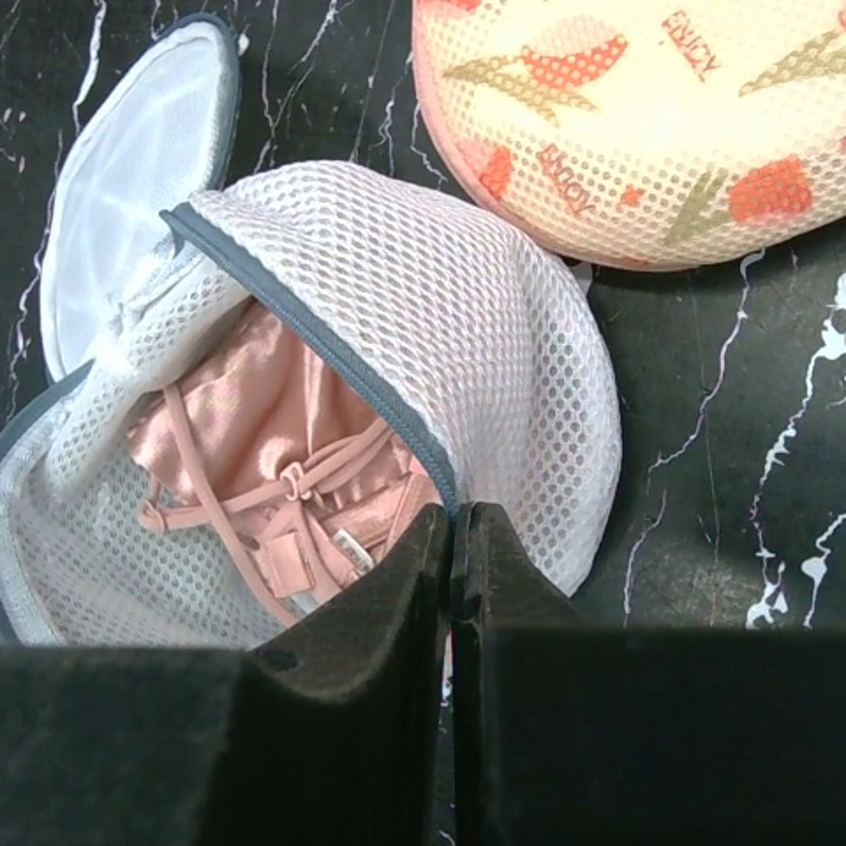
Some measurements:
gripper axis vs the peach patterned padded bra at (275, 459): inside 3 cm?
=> no
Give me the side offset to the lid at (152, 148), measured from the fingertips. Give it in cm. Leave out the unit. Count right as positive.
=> -12.0
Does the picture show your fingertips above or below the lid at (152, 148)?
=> below
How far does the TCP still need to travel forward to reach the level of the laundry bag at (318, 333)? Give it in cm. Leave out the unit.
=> 3.4
